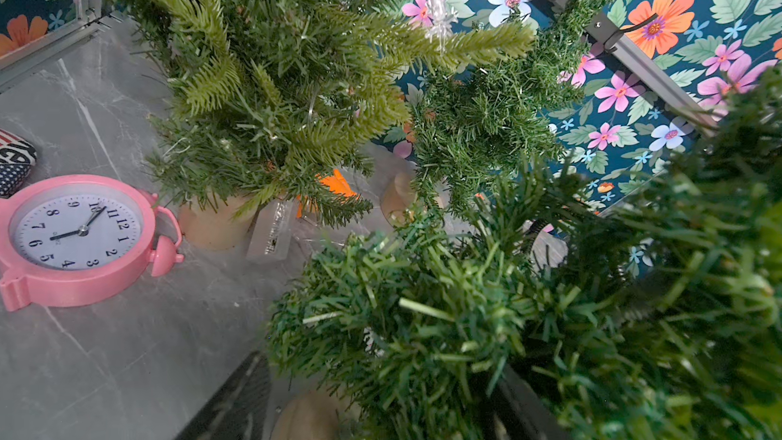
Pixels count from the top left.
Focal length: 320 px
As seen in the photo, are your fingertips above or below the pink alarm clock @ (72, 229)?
Below
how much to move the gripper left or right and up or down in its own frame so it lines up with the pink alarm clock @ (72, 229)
26.6 centimeters left / 6.9 centimeters down
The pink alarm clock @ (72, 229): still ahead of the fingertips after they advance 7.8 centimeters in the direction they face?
Yes
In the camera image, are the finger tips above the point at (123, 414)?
Yes
